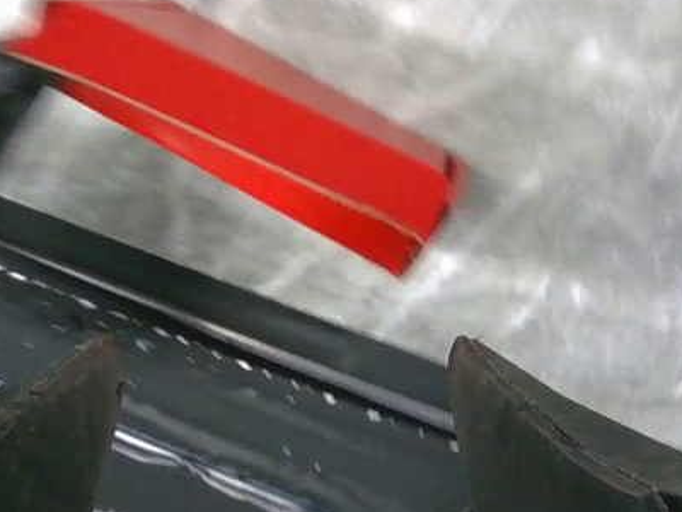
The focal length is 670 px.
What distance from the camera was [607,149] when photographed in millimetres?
245

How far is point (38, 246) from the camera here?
311 millimetres

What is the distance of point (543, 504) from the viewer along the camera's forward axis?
9.4 centimetres

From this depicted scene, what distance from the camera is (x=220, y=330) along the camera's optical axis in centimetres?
30.4

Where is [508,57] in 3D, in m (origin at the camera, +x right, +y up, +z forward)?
(0.059, 0.070, 0.242)

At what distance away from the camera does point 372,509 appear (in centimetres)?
31.0

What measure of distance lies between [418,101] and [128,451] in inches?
8.54

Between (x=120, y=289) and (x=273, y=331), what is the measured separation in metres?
0.08

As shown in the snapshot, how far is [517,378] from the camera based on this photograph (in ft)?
0.38

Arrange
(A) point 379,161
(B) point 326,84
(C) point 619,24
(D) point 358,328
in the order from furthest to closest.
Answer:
(D) point 358,328 > (B) point 326,84 > (C) point 619,24 > (A) point 379,161

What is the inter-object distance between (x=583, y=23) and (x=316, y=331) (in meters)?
0.16

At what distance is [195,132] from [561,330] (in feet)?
0.54

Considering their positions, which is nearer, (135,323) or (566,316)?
(566,316)

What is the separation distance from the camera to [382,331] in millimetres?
284

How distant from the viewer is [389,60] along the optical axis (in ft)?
0.82

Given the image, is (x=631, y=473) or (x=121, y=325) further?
(x=121, y=325)

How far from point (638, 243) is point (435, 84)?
0.10m

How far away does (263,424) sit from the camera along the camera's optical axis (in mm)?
309

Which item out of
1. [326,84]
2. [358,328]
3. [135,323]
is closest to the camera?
[326,84]

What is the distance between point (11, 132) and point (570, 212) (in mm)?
192

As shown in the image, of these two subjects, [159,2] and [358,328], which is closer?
[159,2]

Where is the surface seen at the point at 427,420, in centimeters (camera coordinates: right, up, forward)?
(3.8, -7.3, 29.6)

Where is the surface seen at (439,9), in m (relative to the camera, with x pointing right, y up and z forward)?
(0.034, 0.087, 0.241)
